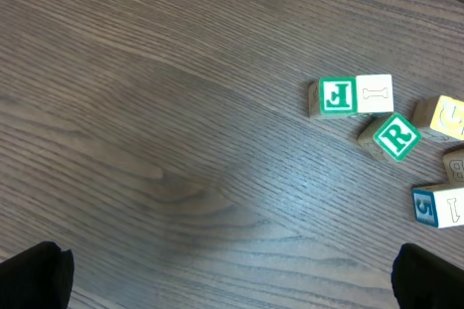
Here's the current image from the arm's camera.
distance left right from fingers to the white block located at (443,201)?
A. 17.9 cm right
B. 17.9 cm left
A
What's the distance between the gripper's fingertips and the yellow cube located at (443,115)?
A. 43.9 cm
B. 25.1 cm
B
How far forward until the jaws are level with the white block located at (443,201)?
A. 25.2 cm
B. 14.0 cm
B
